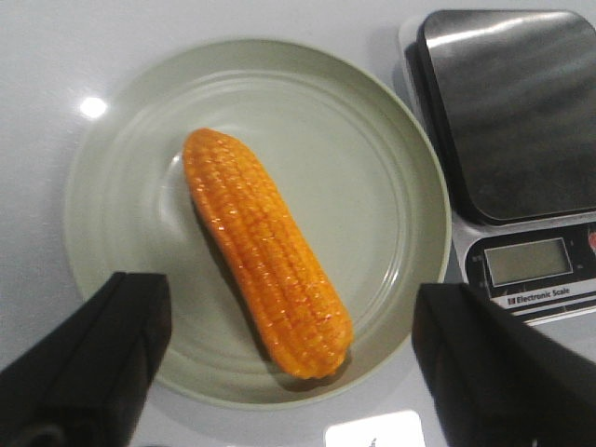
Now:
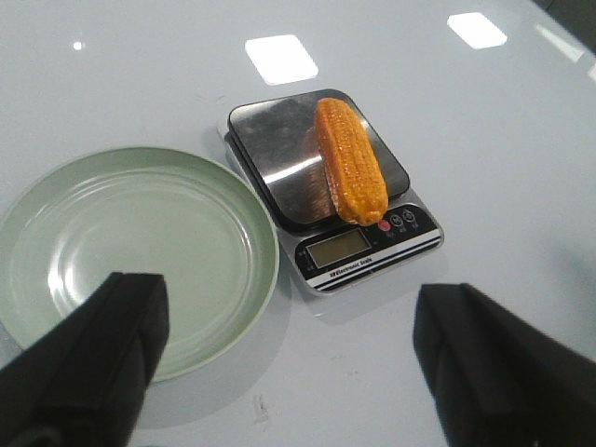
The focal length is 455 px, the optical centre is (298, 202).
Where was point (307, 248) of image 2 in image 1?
[486, 252]
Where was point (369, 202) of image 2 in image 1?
out of view
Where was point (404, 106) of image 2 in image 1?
out of view
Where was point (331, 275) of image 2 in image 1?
[510, 301]
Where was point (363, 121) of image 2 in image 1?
out of view
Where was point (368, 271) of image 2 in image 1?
[560, 307]
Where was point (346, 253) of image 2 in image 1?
[537, 273]
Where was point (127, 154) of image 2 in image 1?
[273, 48]
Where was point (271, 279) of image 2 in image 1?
hidden
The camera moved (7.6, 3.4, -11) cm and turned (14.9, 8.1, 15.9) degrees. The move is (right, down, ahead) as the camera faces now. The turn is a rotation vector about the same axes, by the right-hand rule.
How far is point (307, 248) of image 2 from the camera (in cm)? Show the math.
Match in image 1: (486, 252)
Lens distortion: small
Corrected for the turn = (486, 252) rotated by (-14.9, -8.1, -15.9) degrees = (445, 325)
Shift in x = 445 - 307 = 138 px
Pixels from centre = 445 - 298 = 147 px
Depth = (focal length * move right - pixels from centre * move ahead) / shift = (455 * 7.6 - 147 * (-11)) / 138 = (3458 - (-1617)) / 138 = 5075 / 138 = 36.8 cm
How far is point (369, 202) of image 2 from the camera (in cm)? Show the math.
Match in image 1: out of view, so can't triangulate
Depth by eye ~ 35.5 cm
